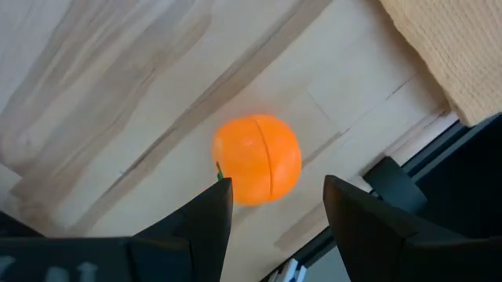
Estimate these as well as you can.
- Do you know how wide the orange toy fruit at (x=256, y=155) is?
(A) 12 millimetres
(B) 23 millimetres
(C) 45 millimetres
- C
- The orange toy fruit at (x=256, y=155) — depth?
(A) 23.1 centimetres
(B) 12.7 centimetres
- B
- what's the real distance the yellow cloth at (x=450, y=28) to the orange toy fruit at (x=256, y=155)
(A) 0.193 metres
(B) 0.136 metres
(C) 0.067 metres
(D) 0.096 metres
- B
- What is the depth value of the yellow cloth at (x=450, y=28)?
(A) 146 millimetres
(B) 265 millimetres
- A
